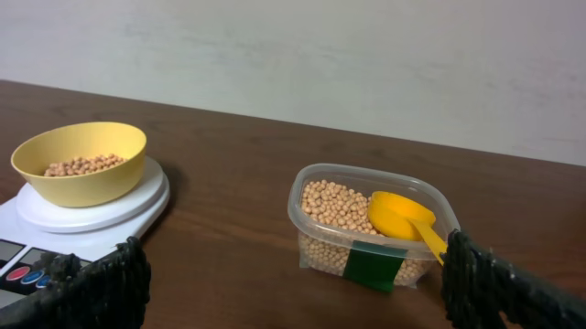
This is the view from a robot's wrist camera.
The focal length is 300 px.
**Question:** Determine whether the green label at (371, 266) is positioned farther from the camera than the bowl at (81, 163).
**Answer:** No

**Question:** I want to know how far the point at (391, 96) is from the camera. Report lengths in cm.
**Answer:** 57.9 cm

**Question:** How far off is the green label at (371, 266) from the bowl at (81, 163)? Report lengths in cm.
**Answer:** 32.6 cm

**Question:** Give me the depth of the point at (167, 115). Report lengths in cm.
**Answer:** 60.6 cm

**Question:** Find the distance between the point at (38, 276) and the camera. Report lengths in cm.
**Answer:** 24.6 cm

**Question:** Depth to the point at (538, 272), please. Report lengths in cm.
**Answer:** 32.3 cm

